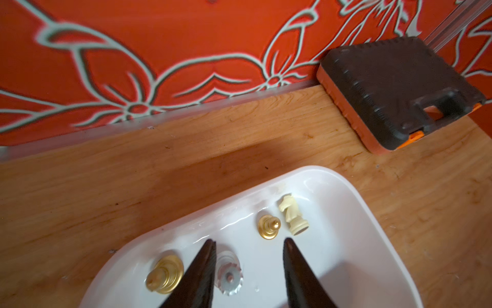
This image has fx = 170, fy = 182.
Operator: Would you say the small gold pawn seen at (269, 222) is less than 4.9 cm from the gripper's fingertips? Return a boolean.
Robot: false
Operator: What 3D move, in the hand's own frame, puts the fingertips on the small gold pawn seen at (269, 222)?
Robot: 2.1 cm to the right, 5.7 cm down, 6.6 cm forward
